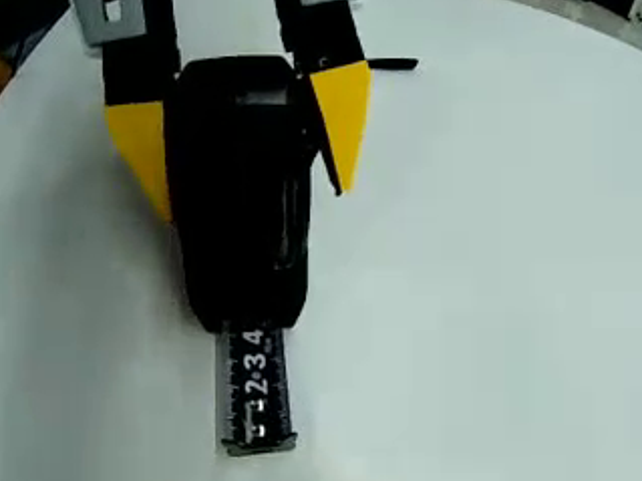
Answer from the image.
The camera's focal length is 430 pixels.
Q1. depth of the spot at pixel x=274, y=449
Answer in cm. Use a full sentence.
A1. Looking through the camera, the spot at pixel x=274, y=449 is about 13.4 cm away.

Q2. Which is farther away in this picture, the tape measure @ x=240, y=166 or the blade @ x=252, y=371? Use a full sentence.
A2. When the tape measure @ x=240, y=166 and the blade @ x=252, y=371 are compared by camera distance, the farther is the blade.

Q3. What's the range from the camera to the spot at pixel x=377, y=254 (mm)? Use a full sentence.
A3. The estimated depth of the spot at pixel x=377, y=254 from the camera is 193 mm.

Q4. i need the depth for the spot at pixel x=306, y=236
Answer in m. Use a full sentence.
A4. In camera coordinates, the spot at pixel x=306, y=236 has a depth of 0.144 m.

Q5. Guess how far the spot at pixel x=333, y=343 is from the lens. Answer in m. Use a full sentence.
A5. From the viewpoint of this photo, the spot at pixel x=333, y=343 is 0.165 m away.

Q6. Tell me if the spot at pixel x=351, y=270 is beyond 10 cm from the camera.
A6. Yep.

